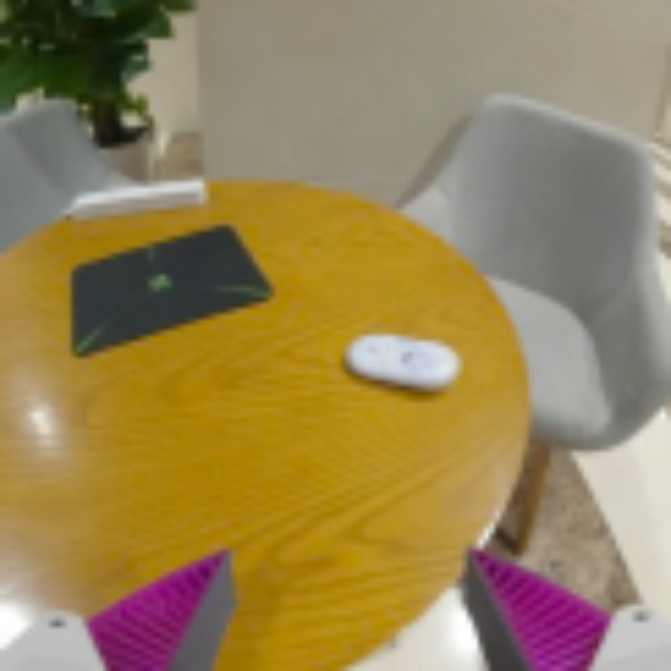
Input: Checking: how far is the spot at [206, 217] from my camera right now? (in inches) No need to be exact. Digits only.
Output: 29
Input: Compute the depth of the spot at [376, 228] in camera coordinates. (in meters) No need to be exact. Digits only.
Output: 0.70
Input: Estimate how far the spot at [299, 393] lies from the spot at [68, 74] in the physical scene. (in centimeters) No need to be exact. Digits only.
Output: 153
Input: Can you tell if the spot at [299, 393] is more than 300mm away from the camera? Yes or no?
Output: Yes
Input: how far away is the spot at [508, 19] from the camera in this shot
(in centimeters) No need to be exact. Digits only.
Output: 102
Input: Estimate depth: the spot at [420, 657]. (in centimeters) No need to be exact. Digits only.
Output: 90
